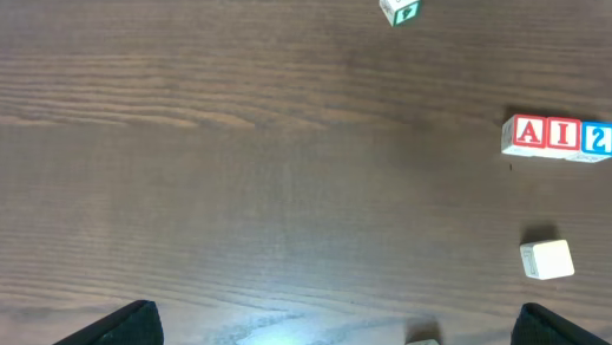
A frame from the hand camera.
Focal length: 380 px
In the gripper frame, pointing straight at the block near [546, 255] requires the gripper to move down.
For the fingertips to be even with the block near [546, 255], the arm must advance 0.198 meters.
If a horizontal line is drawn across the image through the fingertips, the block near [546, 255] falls above it.
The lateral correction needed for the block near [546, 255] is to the right.
